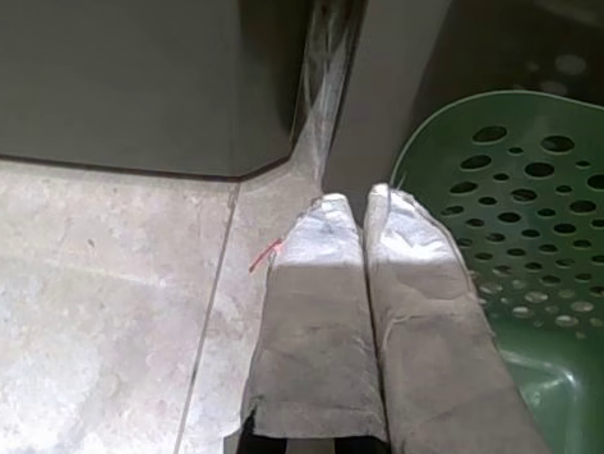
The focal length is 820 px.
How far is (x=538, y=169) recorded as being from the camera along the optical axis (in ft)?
1.588

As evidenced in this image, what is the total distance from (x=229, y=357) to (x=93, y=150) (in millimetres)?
215

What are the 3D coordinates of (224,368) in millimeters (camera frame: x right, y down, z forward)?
(-68, 121, 695)

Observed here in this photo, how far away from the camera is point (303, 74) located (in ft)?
2.113

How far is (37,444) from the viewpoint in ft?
2.156

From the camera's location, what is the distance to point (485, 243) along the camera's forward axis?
0.561 m

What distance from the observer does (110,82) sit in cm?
61.3

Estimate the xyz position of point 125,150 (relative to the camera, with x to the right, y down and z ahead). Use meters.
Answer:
(-0.154, -0.066, 0.710)

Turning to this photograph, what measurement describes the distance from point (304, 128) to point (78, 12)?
26.7 centimetres

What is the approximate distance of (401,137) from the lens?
1.910 feet

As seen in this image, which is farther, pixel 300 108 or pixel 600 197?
pixel 300 108

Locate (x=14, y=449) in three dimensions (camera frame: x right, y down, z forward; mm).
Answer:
(-234, 180, 654)

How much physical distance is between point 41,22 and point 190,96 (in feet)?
0.402

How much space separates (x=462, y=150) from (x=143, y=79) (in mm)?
263

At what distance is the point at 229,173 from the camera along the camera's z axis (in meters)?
0.739

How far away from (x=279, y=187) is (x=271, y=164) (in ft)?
0.075

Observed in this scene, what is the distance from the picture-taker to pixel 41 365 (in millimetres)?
683

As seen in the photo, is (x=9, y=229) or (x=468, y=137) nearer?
(x=468, y=137)

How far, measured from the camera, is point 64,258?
0.723m

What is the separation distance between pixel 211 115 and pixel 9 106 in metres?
0.165
